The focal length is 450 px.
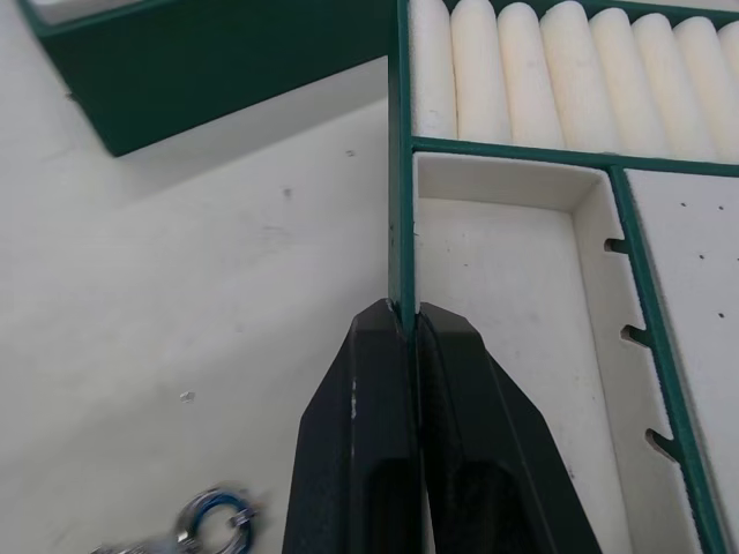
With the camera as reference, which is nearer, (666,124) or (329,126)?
(666,124)

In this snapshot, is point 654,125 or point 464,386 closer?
point 464,386

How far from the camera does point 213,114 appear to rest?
198 mm

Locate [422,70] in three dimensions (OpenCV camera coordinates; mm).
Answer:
(15, -58, 124)

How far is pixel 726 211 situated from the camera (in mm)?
115

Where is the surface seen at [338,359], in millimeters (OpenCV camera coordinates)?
(-5, 14, 75)

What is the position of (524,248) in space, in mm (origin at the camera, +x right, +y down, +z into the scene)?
(43, -8, 122)

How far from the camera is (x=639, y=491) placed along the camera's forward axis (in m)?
0.09

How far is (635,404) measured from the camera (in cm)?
9.8

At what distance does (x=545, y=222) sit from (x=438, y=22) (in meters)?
0.07

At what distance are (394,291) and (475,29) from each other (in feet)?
0.28

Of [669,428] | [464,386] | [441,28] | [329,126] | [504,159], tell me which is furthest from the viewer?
[329,126]

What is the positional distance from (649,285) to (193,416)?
5.33 inches

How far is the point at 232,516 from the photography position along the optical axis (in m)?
0.13

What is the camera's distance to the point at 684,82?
13.7 centimetres

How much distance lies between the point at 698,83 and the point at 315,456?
0.16 metres

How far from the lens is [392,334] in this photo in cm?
7.7

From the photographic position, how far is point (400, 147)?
0.360ft

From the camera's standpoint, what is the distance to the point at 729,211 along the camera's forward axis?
0.12 m

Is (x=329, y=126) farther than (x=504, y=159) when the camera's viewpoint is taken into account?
Yes

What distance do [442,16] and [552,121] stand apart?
0.05 m

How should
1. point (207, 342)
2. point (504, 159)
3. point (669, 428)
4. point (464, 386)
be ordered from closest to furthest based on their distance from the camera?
point (464, 386), point (669, 428), point (504, 159), point (207, 342)

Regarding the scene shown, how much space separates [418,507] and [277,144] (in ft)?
0.56
